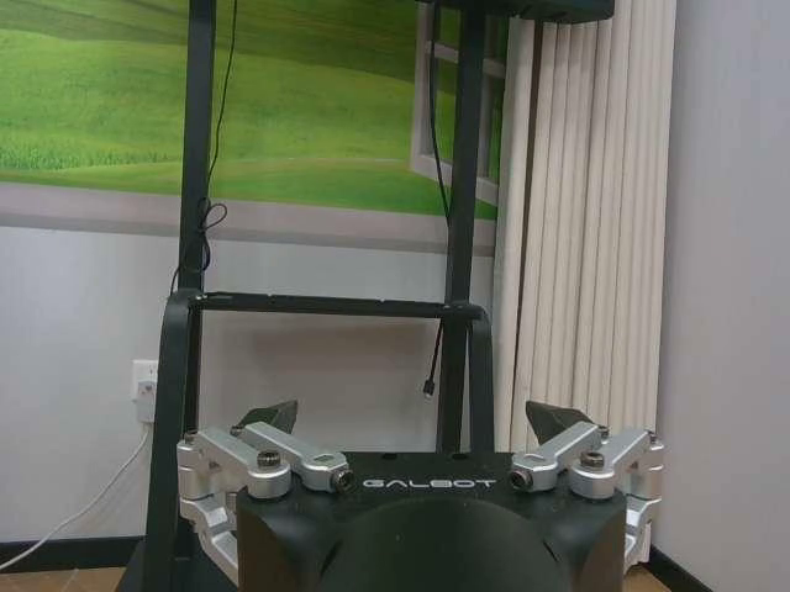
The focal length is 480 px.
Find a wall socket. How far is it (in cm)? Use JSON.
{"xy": [143, 369], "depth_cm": 97.5}
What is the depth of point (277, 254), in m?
1.022
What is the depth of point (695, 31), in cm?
100.9
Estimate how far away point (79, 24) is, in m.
0.919
